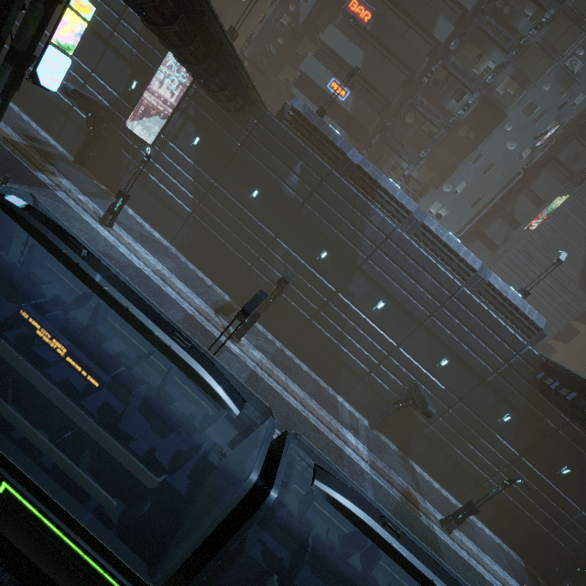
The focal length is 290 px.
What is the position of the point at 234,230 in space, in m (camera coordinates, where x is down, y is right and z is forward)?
(-4.64, -4.30, 21.67)

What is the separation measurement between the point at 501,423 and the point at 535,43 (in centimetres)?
3402

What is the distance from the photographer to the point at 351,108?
91.1ft

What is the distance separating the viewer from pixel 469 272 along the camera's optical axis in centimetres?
2012

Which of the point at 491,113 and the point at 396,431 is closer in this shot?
the point at 396,431

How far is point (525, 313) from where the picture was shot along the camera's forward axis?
2009 cm

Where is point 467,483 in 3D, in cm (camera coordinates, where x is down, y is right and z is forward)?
(1467, 1340, 2252)

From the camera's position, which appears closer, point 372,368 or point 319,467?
point 319,467

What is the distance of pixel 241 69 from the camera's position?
1636cm

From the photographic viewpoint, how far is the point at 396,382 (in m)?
21.8

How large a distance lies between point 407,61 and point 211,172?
2090 centimetres

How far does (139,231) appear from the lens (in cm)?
2084

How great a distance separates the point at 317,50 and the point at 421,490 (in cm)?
4023

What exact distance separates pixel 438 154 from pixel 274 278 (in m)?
26.6

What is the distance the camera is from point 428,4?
25438 millimetres

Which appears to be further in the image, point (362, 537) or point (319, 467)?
point (362, 537)

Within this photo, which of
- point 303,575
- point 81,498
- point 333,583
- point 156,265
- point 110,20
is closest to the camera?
point 303,575

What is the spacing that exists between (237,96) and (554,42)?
30.9 m

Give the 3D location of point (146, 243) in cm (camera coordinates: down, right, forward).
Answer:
(-342, -1009, 2011)

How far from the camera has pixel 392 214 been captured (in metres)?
20.5

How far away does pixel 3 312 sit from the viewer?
548 centimetres

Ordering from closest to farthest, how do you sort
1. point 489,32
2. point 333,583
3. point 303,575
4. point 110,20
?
point 303,575
point 333,583
point 110,20
point 489,32

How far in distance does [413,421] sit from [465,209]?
22.1 m
